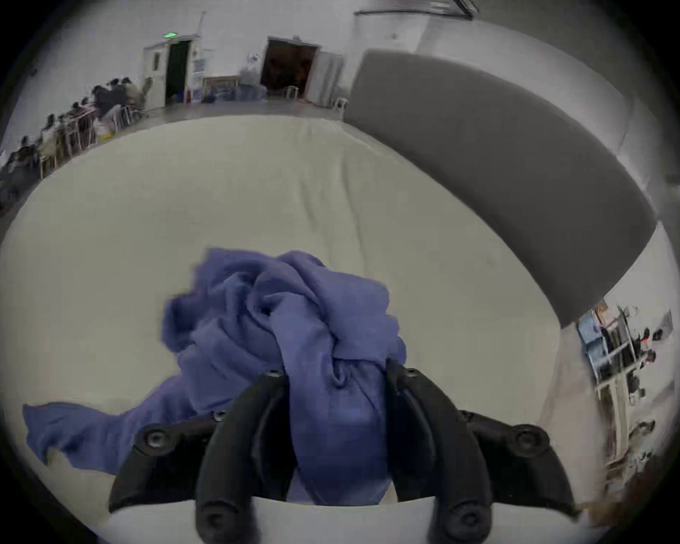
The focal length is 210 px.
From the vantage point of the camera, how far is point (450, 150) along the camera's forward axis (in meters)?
0.59

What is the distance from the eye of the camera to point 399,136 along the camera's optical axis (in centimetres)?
75.9

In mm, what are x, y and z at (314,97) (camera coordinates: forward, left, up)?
(4728, 777, 5265)

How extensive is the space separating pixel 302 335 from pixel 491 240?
24.91 inches

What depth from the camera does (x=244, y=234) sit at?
274 mm

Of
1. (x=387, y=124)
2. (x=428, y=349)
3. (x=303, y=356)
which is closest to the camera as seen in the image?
(x=303, y=356)

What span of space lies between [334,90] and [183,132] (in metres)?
6.22

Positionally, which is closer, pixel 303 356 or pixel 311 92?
pixel 303 356

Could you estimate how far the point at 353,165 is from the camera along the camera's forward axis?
55.0 cm

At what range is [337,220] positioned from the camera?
0.35 meters

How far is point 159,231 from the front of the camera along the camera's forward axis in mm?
232

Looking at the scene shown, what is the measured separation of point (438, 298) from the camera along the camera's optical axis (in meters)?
0.29

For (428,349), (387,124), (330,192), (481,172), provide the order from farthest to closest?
(387,124) → (481,172) → (330,192) → (428,349)

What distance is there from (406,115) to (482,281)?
2.495 ft

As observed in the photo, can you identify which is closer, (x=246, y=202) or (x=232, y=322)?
(x=232, y=322)

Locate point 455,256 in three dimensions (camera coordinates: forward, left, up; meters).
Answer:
(0.384, -0.239, 0.033)

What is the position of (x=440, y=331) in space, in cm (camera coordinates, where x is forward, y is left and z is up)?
(25.4, -13.8, -8.2)

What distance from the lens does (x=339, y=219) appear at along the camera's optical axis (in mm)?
353

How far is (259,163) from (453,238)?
493mm

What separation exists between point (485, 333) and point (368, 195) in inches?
14.46

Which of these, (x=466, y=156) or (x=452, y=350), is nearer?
(x=452, y=350)

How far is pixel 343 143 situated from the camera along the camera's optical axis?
2.257ft

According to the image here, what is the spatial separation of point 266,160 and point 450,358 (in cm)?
55.2
